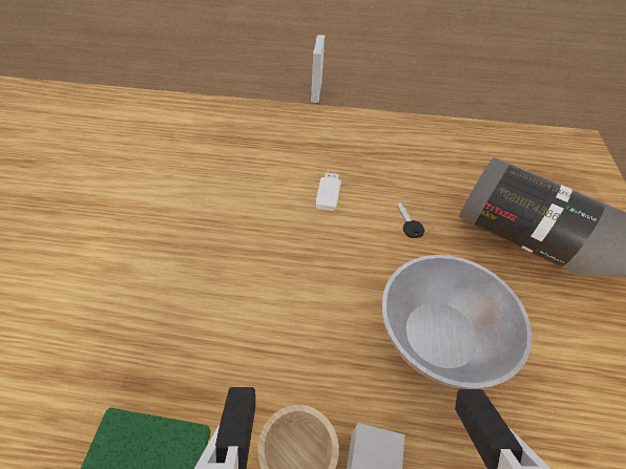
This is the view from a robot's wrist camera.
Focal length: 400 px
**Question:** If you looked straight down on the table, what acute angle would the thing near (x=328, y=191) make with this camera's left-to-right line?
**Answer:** approx. 81°

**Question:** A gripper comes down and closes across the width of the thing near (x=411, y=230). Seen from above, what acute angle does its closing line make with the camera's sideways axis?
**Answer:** approx. 19°

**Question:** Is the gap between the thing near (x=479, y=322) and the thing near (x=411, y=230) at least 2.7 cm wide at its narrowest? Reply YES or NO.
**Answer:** YES

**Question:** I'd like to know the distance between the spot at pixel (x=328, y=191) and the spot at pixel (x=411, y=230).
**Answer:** approx. 8.8 cm

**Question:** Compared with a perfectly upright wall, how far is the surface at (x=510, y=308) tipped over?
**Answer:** approx. 17°

